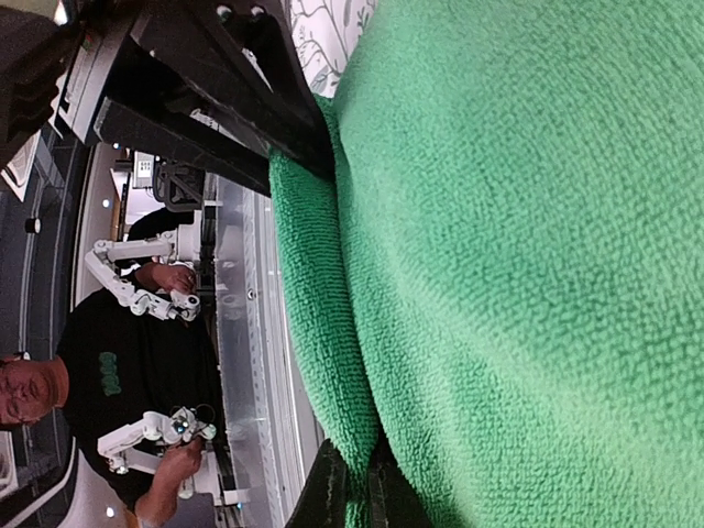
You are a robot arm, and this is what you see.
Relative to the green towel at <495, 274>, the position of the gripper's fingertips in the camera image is lower.
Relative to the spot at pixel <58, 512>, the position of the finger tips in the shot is higher.
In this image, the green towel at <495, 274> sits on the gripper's right.
